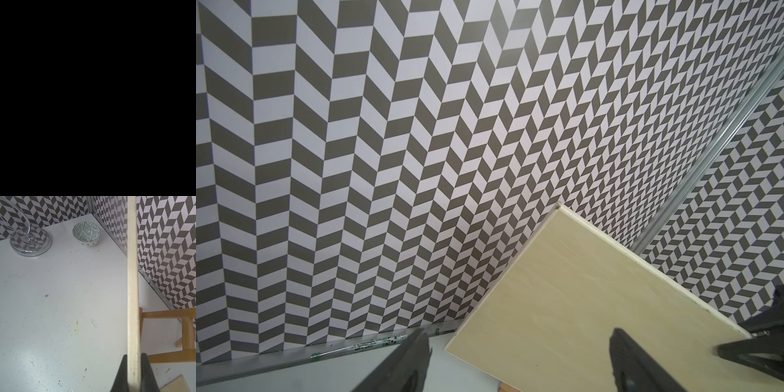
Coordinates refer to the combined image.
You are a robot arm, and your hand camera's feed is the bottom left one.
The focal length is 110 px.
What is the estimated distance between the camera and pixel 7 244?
1.978 feet

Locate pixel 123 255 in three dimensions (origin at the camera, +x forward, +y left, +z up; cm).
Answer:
(56.4, -13.5, 18.9)

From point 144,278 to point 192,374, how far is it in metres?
0.41

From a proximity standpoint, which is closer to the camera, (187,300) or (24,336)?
(187,300)

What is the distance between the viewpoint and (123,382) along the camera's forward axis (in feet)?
0.20

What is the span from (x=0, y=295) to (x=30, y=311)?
0.409ft

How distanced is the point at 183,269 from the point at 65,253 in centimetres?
50.8

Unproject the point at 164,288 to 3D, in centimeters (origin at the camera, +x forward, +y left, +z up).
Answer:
(41.9, -28.7, 2.2)

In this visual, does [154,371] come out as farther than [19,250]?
No

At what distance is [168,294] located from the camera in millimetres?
415

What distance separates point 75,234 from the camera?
0.57 metres

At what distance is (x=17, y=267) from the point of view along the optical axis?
1.791 feet

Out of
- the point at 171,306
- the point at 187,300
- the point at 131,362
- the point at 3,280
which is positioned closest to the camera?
the point at 131,362

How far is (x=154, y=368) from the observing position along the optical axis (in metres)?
0.35

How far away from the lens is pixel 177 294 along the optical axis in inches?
14.64

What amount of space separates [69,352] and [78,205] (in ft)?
2.19

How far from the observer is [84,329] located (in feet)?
1.39
